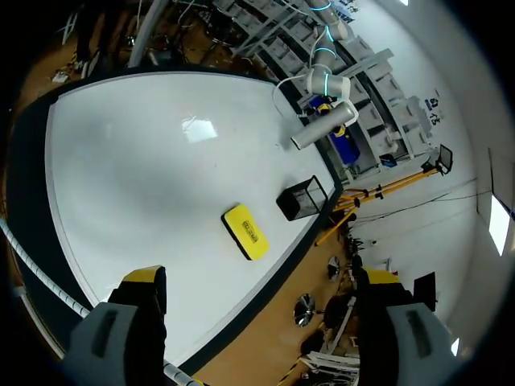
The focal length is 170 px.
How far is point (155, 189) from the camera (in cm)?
24.5
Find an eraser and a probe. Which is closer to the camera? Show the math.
Eraser: pixel (244, 232), depth ≈ 31.1 cm
Probe: pixel (319, 129), depth ≈ 39.6 cm
Depths: 31.1 < 39.6
Closer: eraser
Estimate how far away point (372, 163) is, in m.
1.956
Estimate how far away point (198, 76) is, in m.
0.383
